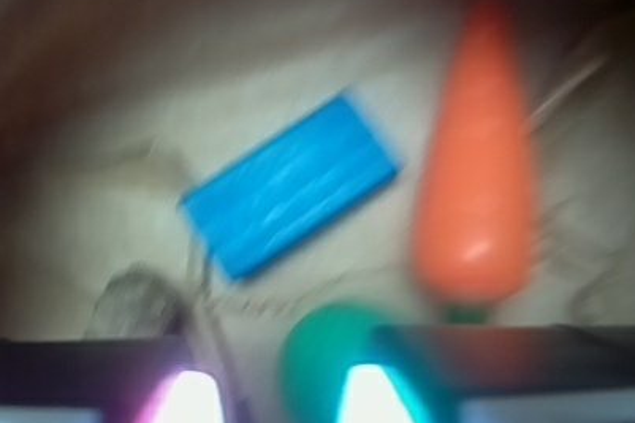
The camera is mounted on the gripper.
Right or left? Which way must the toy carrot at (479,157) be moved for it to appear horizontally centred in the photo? left
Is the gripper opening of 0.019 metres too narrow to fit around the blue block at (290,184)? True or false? True.
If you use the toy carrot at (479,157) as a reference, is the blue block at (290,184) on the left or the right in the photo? left
